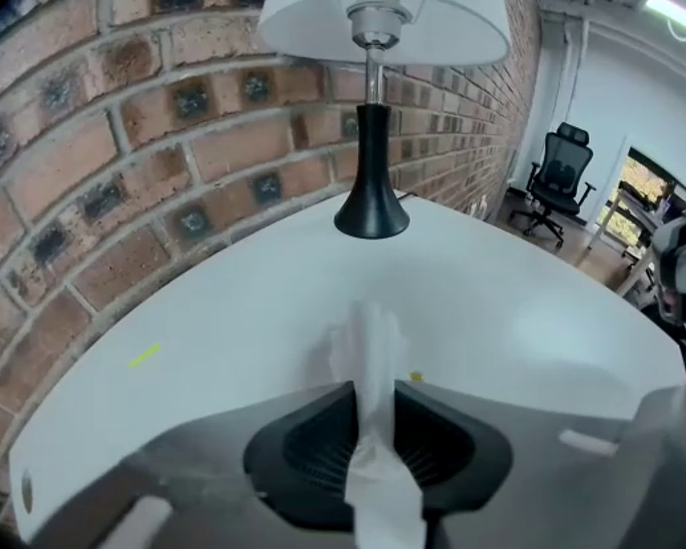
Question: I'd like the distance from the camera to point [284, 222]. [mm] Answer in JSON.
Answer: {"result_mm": 270}

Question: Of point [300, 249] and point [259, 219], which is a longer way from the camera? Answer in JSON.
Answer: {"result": "point [259, 219]"}

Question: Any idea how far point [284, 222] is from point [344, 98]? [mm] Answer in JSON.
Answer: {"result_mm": 202}

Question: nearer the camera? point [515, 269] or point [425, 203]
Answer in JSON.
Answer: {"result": "point [515, 269]"}

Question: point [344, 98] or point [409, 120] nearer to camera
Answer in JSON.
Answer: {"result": "point [344, 98]"}

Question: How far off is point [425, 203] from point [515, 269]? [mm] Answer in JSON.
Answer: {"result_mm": 171}

